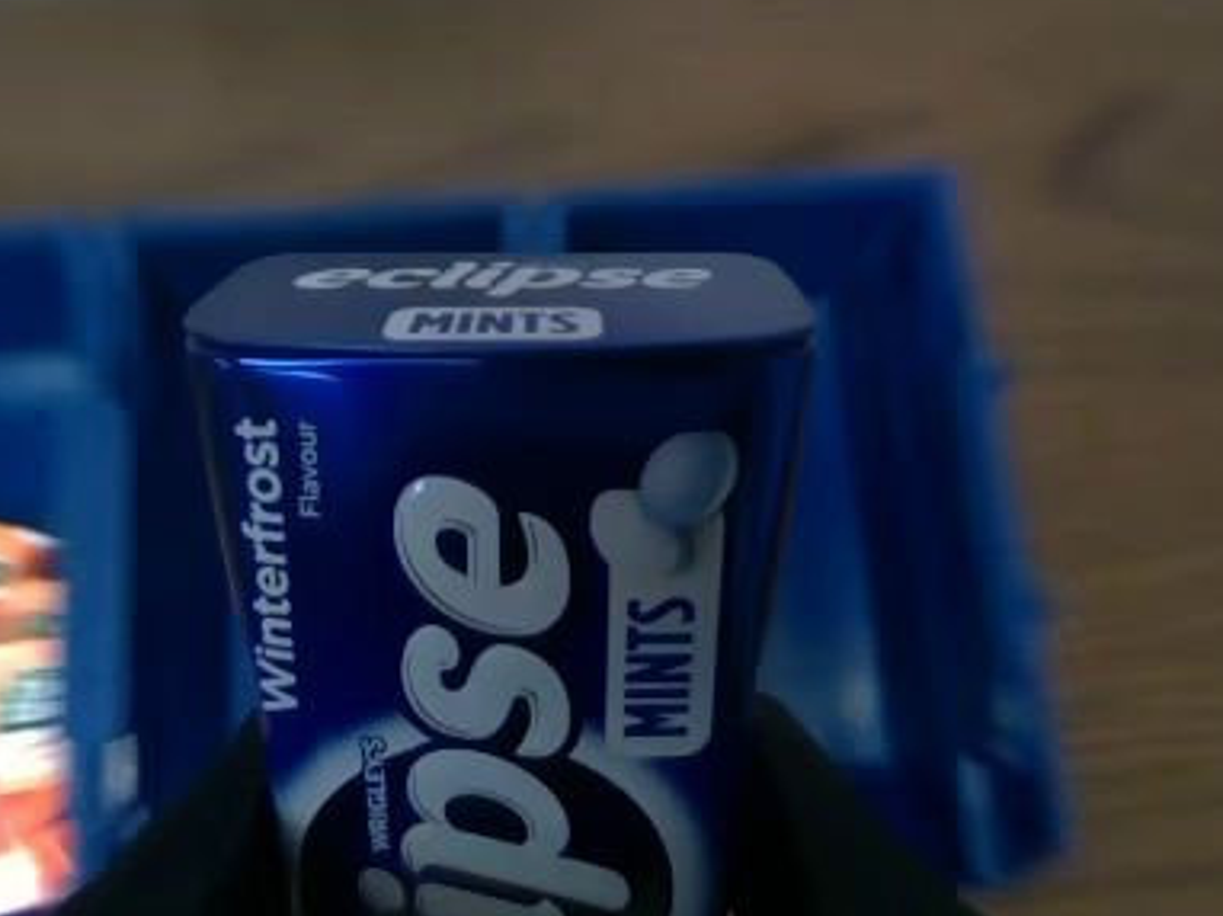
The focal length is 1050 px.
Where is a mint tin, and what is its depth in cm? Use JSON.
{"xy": [497, 533], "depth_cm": 6.2}
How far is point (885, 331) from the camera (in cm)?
27.8
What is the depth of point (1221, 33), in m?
0.358
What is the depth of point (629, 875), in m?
0.069
